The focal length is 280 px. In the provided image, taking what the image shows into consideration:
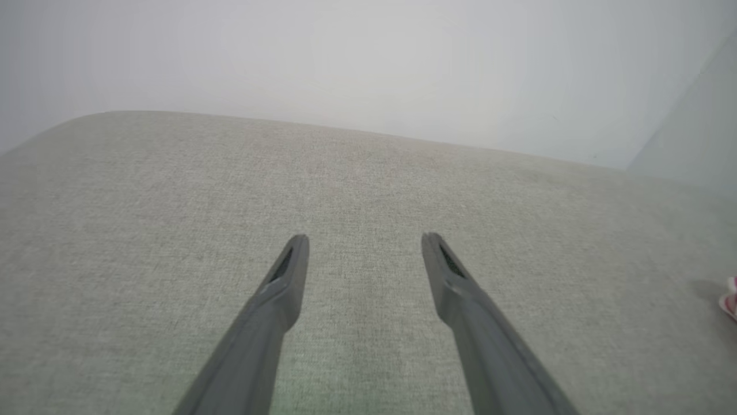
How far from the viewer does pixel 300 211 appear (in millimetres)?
219

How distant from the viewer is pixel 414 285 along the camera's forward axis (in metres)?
0.179

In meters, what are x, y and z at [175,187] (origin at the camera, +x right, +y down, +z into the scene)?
(-0.154, -0.007, 0.227)

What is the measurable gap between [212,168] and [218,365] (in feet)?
0.758

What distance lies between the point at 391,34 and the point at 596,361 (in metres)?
0.483

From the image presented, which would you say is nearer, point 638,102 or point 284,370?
point 284,370

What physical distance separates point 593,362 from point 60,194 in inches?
15.05

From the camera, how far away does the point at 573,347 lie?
0.533ft

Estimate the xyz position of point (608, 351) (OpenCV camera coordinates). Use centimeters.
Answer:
(14.4, 9.3, 16.3)

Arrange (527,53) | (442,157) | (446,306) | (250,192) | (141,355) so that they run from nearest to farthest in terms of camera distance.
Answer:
1. (446,306)
2. (141,355)
3. (250,192)
4. (442,157)
5. (527,53)

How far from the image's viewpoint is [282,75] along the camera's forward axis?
492mm

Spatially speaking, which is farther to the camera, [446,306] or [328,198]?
[328,198]

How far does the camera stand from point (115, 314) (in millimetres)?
143

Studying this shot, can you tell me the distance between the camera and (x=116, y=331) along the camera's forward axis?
0.449ft

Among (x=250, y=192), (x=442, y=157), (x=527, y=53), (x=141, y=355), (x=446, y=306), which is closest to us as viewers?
(x=446, y=306)

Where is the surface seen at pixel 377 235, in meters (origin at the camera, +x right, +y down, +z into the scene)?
(0.007, 0.029, 0.209)

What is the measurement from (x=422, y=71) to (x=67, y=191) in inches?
19.40

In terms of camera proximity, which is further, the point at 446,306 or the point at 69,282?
the point at 69,282

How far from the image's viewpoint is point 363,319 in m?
0.158

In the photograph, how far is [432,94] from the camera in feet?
1.743

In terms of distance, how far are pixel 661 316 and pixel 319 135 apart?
0.340 meters

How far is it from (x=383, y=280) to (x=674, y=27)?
0.725m

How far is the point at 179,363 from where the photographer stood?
0.427ft
